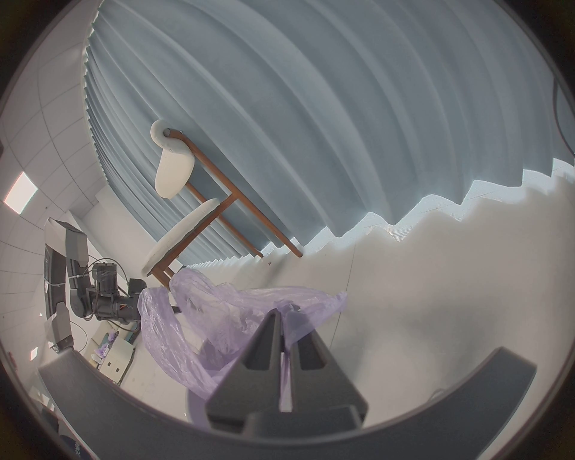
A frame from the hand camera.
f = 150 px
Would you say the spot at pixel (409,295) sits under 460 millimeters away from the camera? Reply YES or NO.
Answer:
YES
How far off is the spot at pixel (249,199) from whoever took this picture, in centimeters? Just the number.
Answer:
58.2
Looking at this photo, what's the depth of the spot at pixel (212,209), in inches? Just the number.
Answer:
19.3
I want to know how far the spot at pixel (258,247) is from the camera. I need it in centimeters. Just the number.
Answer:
95.7
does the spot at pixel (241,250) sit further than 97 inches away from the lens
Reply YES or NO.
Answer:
NO
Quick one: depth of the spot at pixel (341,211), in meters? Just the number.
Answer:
0.522
